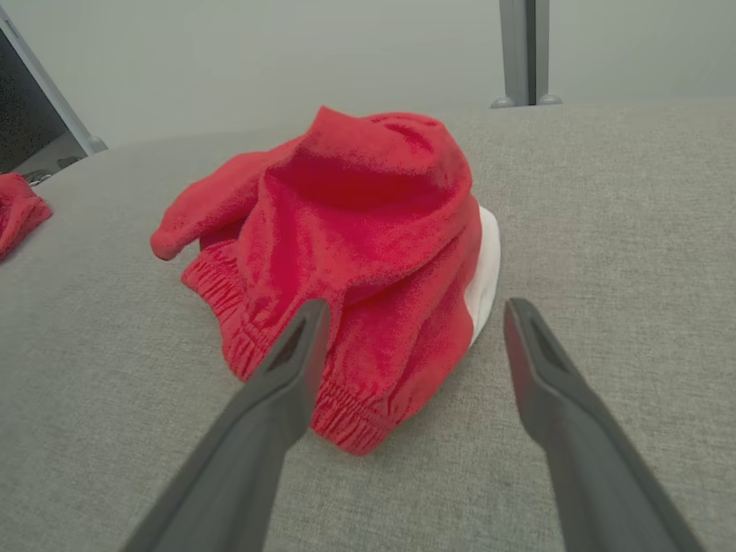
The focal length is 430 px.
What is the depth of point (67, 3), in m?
0.80
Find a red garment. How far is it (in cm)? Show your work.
Position in the image: (332, 217)
Edge pixels: (223, 356), (469, 193)
Span in the image = sqrt((469 - 223)^2 + (356 - 193)^2) = 295 px
True span ≈ 10.6 cm
Depth = focal length * true span / span in the image = 430 * 10.6 / 295 = 15.5 cm
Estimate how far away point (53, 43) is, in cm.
87.7
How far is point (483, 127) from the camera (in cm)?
35.1
